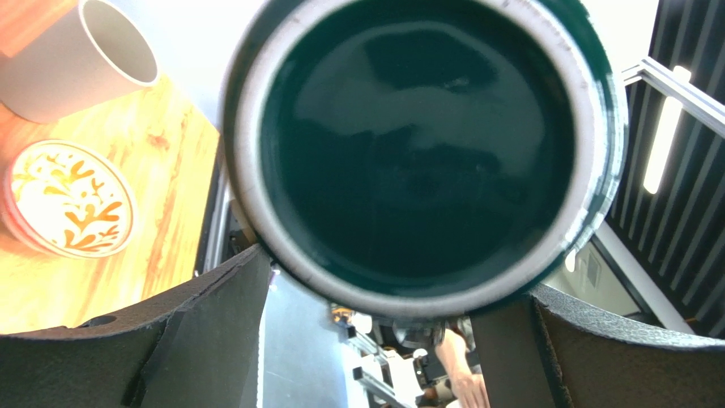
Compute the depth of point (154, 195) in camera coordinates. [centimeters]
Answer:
The depth is 50.6 cm.
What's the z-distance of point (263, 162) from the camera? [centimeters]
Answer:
Depth: 7.8 cm.
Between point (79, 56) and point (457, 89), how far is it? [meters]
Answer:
Around 0.391 m, point to point.
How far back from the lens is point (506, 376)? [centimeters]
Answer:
About 10.0 cm from the camera.
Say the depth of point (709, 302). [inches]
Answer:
Point (709, 302) sits about 115.0 in away.
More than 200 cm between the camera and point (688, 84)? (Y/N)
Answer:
N
